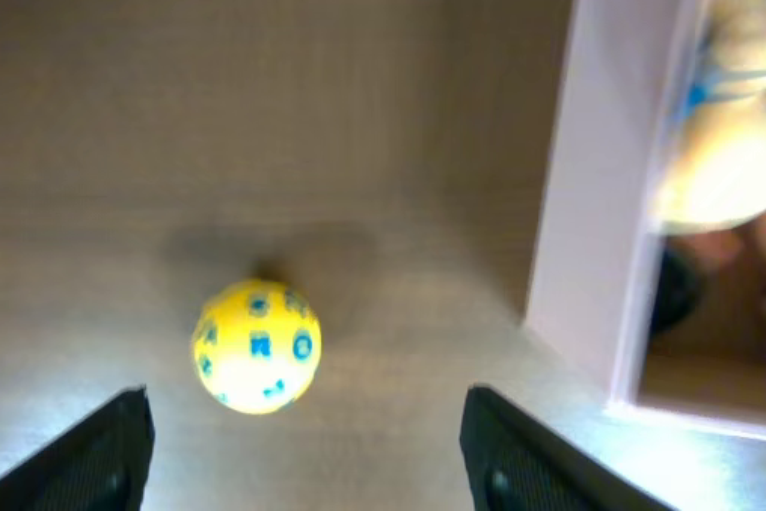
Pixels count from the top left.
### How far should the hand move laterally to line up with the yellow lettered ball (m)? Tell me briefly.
Around 0.025 m to the left.

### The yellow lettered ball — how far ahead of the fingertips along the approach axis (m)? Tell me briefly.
0.116 m ahead.

